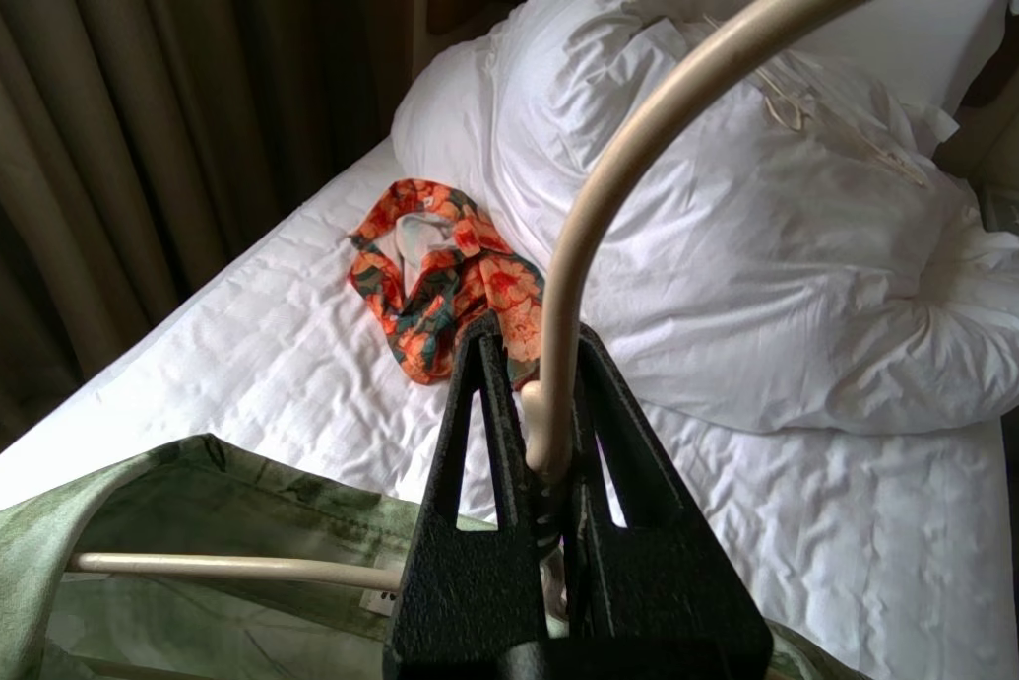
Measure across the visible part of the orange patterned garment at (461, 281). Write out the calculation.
Actual size: about 23.1 cm
Endpoints: (391, 348), (504, 241)
Size in the image = sqrt((504 - 391)^2 + (348 - 241)^2) = 156 px
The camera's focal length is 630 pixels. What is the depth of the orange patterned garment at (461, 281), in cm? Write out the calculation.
Distance from the camera = focal length * actual size / size in the image = 630 * 23.1 / 156 = 93.3 cm
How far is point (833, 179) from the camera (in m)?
0.792
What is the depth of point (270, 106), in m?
1.787
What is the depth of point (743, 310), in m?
0.789
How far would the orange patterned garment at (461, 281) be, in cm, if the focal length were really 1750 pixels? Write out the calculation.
Distance from the camera = focal length * actual size / size in the image = 1750 * 23.1 / 156 = 259.1 cm
